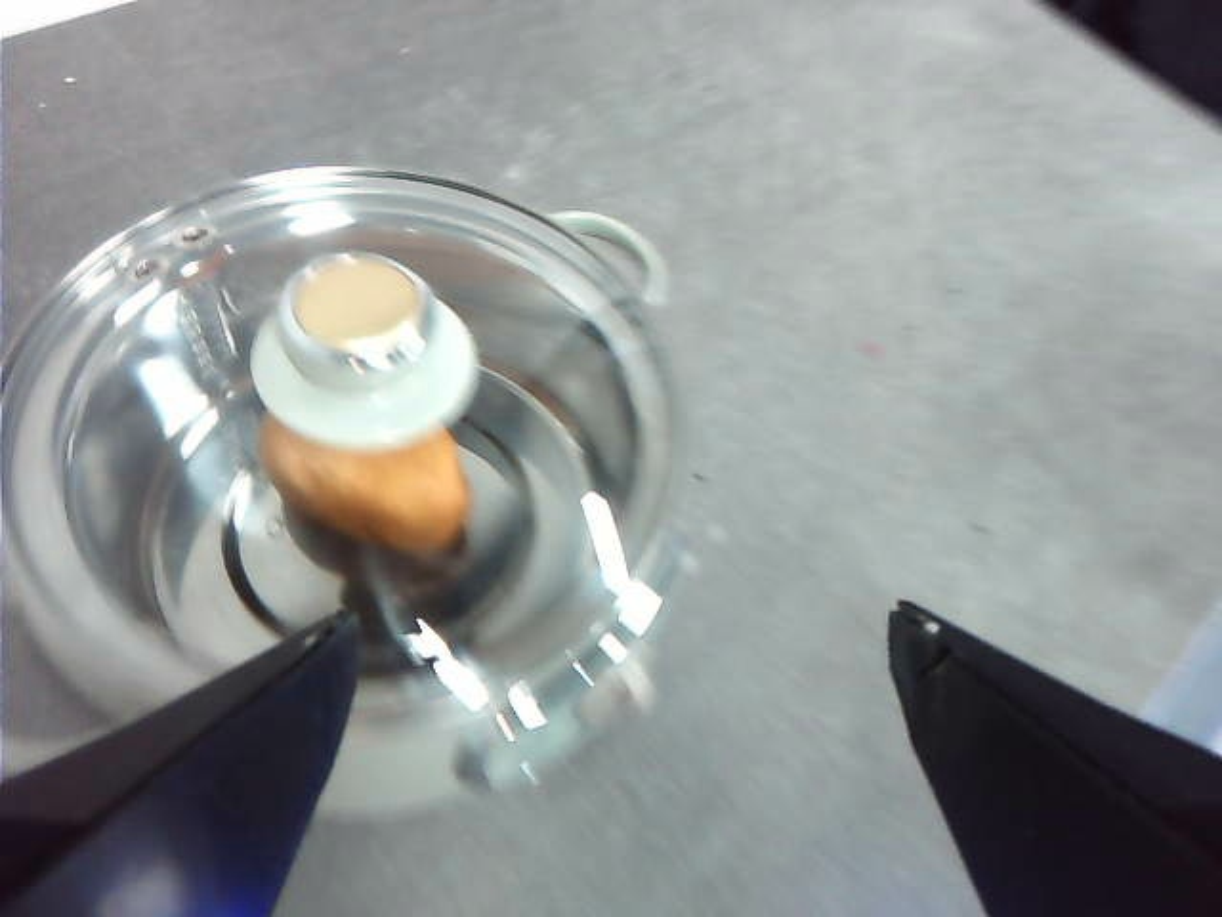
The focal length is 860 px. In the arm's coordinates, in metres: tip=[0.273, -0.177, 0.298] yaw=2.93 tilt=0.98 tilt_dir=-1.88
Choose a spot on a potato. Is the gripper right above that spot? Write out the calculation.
Potato: at (365, 488)
Going straight down, the gripper lands at: (530, 914)
Error right in the picture: about -0.079 m
Error up in the picture: about 0.133 m
Picture right, in the arm's axes = (cos(yaw), sin(yaw)) = (cos(2.93), sin(2.93)) = (-0.978, 0.210)
Picture up, in the arm's axes = (-sin(yaw), cos(yaw)) = (-0.210, -0.978)
Move = error right * picture right + error up * picture up = -0.079 * (-0.978, 0.210) + 0.133 * (-0.210, -0.978) = (0.049, -0.147) m
Target = tip + move = (0.273, -0.177) + (0.049, -0.147) = (0.322, -0.324) m
Distance to move = sqrt(0.049^2 + (-0.147)^2) = 0.155 m
Lined up (within 0.02 m)? 0.155 >= 0.02, so no
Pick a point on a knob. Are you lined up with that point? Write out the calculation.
Knob: at (361, 346)
Going straight down, the gripper lands at: (530, 914)
Error right in the picture: about -0.069 m
Error up in the picture: about 0.125 m
Picture right, in the arm's axes = (cos(yaw), sin(yaw)) = (cos(2.93), sin(2.93)) = (-0.978, 0.210)
Picture up, in the arm's axes = (-sin(yaw), cos(yaw)) = (-0.210, -0.978)
Move = error right * picture right + error up * picture up = -0.069 * (-0.978, 0.210) + 0.125 * (-0.210, -0.978) = (0.041, -0.137) m
Target = tip + move = (0.273, -0.177) + (0.041, -0.137) = (0.314, -0.314) m
Distance to move = sqrt(0.041^2 + (-0.137)^2) = 0.143 m
Lined up (within 0.02 m)? 0.143 >= 0.02, so no
